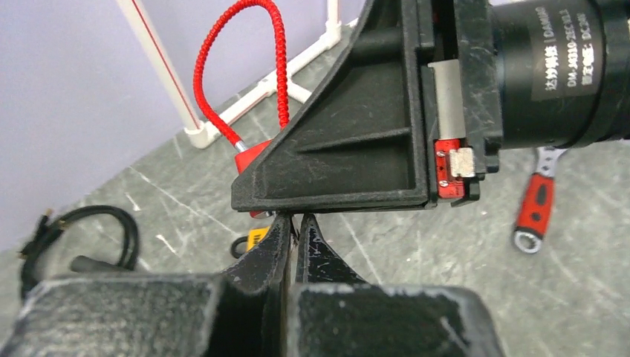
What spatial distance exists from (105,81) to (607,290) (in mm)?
721

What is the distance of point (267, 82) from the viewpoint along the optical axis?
62.0cm

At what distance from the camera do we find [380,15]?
0.409 feet

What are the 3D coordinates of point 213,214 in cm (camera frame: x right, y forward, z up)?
(-15.4, 49.1, -5.2)

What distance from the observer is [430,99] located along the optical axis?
0.106 m

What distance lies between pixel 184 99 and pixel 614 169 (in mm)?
658

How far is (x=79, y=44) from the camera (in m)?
0.417

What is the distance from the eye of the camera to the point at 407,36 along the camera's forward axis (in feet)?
0.366

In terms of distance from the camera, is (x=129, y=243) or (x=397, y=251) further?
(x=129, y=243)

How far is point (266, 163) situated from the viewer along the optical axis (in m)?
0.136

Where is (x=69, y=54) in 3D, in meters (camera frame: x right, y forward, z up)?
(-0.321, 0.416, 0.165)

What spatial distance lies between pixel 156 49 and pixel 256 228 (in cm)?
27.3

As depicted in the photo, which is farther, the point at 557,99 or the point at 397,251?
the point at 397,251

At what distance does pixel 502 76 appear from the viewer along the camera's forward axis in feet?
0.347

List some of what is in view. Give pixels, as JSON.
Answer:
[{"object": "yellow key tag", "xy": [257, 238]}]

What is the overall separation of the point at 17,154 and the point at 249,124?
335 millimetres

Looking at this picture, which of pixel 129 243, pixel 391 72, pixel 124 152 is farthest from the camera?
pixel 124 152

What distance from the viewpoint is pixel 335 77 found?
4.98 inches
